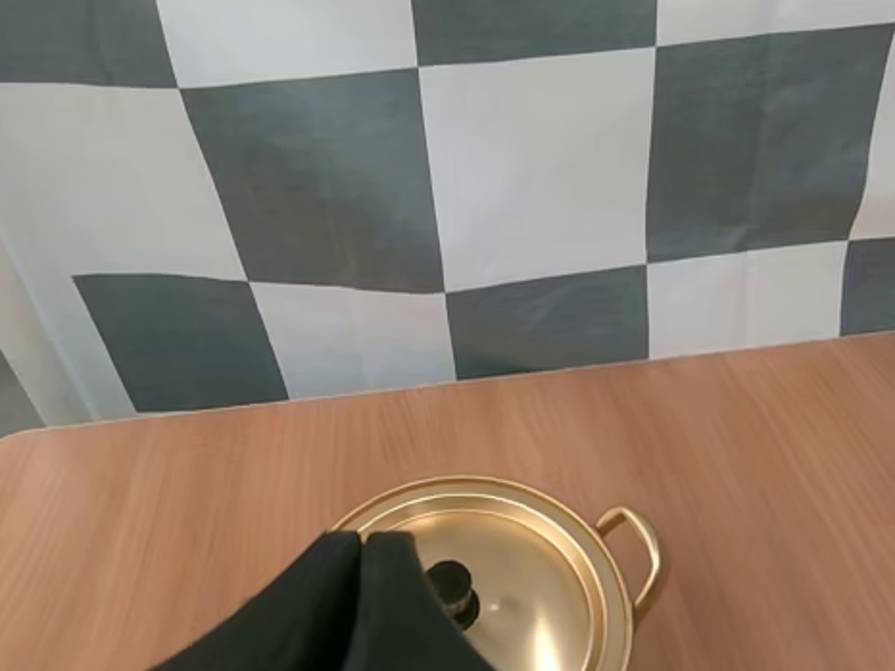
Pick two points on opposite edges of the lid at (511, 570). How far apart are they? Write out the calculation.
Physical size ≈ 14.9 cm
Edges: (414, 484), (623, 668)
Size in pixels = sqrt((623 - 414)^2 + (668 - 484)^2) = 278 px
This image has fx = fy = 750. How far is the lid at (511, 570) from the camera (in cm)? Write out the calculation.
Distance = focal length * physical size / size in pixels = 750 * 14.9 / 278 = 40.2 cm
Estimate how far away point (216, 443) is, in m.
0.571
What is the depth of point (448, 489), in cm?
42.4
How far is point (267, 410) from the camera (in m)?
0.593
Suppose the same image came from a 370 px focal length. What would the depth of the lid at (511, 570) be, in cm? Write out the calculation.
Distance = focal length * physical size / size in pixels = 370 * 14.9 / 278 = 19.8 cm
